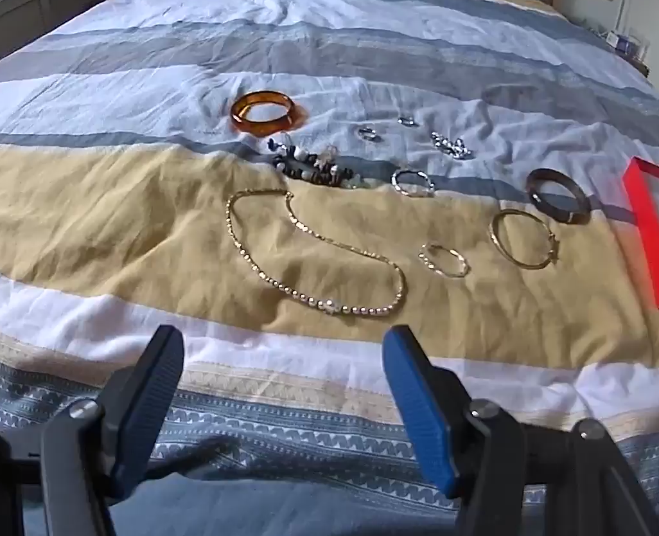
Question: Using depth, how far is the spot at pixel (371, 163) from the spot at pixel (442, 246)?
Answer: 11.0 cm

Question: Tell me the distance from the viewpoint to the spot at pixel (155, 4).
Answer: 79.3 cm

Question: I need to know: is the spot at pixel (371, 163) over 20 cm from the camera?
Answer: yes

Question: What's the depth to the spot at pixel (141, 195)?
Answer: 29.9 cm

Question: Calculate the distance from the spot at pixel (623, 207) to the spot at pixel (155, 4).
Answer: 110.2 cm

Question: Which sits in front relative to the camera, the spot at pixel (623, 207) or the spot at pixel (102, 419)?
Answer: the spot at pixel (102, 419)

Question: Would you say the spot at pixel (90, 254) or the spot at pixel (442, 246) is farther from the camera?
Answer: the spot at pixel (442, 246)

